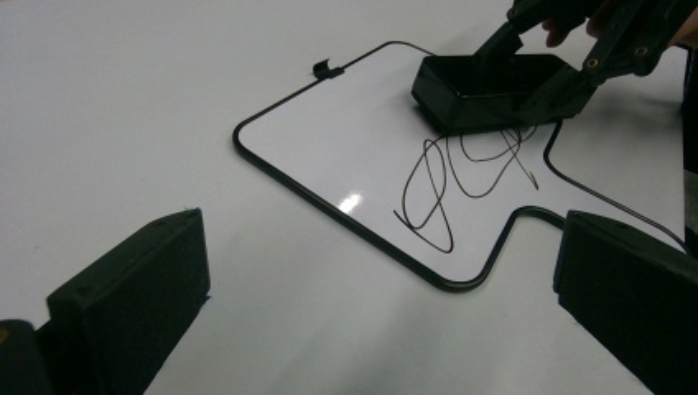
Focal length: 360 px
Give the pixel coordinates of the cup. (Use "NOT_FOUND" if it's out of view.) NOT_FOUND
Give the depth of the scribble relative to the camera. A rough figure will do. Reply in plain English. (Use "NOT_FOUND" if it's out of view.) The scribble appears at a camera distance of 21 centimetres.
